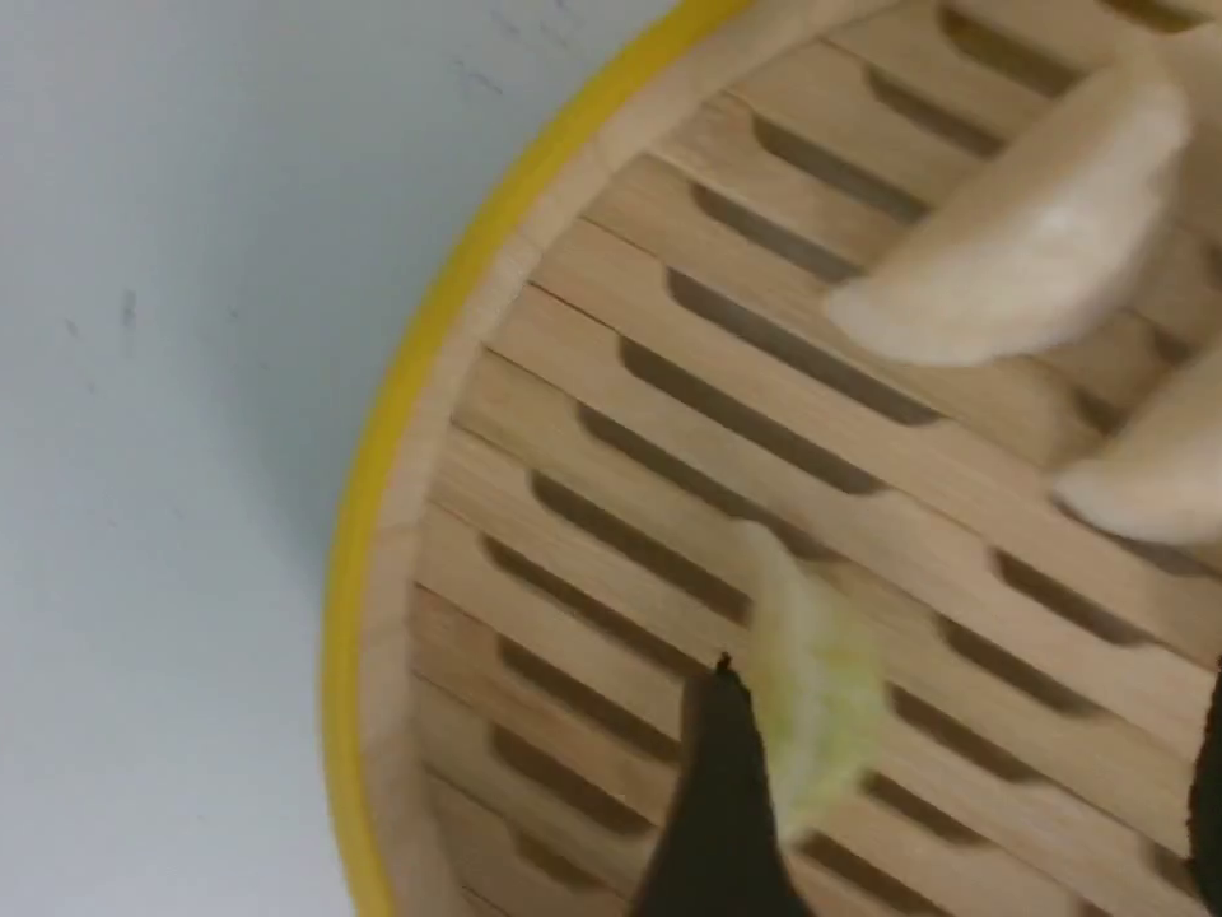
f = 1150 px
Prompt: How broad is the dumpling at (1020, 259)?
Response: 2.9 centimeters

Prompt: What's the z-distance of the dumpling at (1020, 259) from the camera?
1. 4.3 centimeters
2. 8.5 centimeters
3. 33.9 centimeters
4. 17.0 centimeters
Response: 4.

